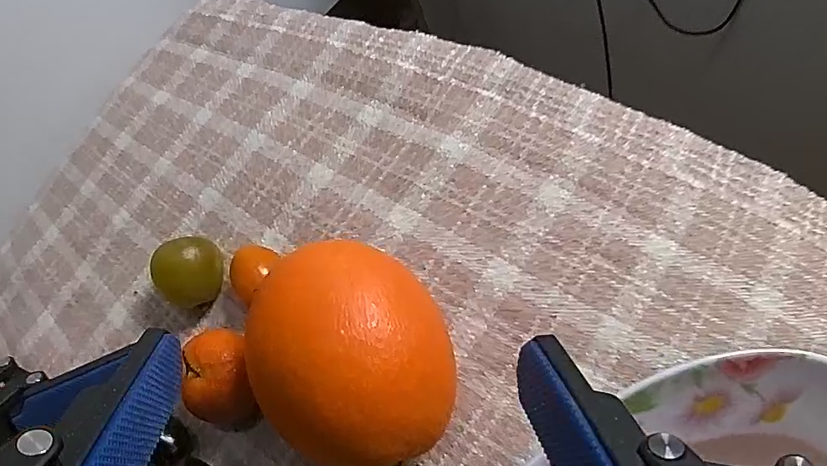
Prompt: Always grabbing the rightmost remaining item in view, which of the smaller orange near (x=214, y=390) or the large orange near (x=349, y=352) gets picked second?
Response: the smaller orange

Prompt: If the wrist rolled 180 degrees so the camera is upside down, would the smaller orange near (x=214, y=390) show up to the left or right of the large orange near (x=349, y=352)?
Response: right

